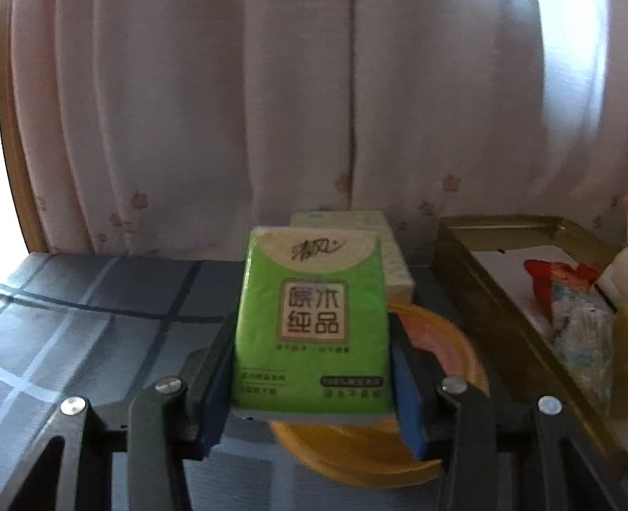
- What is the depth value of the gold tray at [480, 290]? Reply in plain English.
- 9.2 inches or so.
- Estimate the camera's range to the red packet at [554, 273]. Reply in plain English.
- Depth: 9.1 inches.
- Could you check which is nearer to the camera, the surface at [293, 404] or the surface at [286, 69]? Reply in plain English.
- The surface at [293, 404], by the look of it.
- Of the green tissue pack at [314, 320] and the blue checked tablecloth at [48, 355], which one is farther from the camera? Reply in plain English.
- the blue checked tablecloth
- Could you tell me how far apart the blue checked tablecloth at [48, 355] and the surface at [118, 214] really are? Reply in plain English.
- The distance is about 6.6 inches.
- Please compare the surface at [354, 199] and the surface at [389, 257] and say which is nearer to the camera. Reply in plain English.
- The surface at [389, 257] is in front.
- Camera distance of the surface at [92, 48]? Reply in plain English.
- It's about 8.0 inches away.
